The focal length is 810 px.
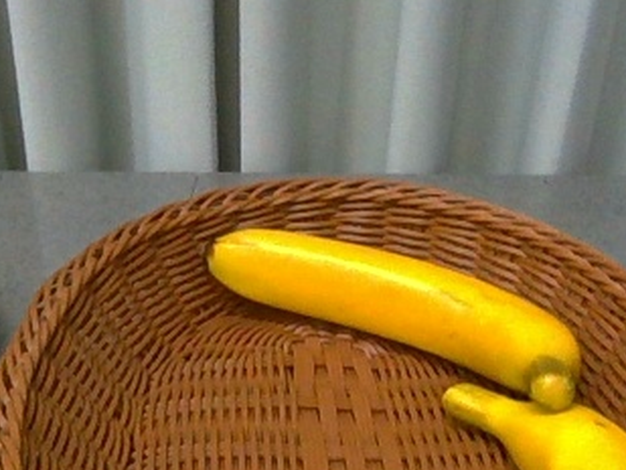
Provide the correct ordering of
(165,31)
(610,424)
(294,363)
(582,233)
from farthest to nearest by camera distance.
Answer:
(165,31) > (582,233) > (294,363) > (610,424)

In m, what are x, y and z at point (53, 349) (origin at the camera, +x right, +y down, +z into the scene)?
(-0.100, 0.044, 0.300)

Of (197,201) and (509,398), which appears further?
(197,201)

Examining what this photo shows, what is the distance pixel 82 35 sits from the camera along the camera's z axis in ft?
2.036

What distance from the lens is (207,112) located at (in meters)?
0.639

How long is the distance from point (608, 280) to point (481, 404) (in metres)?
0.080

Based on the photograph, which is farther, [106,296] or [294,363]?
[294,363]

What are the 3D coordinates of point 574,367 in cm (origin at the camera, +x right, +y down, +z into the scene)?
(9.9, 5.1, 31.8)

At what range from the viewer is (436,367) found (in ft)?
1.247

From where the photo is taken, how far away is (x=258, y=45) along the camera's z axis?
617 mm

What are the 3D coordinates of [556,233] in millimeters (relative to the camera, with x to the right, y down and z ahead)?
(112, 1, 393)

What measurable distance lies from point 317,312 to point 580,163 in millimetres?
372

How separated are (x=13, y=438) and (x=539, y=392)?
0.639 ft

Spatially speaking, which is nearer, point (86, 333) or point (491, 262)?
point (86, 333)

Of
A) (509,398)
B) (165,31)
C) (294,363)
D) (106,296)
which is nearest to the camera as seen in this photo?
(509,398)

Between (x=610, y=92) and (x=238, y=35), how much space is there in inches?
11.57

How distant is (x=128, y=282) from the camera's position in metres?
0.371

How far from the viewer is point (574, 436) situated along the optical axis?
11.44 inches

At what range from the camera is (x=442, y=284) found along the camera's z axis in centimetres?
37.3

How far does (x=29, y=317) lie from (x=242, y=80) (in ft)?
1.181

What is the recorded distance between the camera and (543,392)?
313 millimetres

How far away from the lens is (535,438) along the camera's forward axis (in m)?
0.298
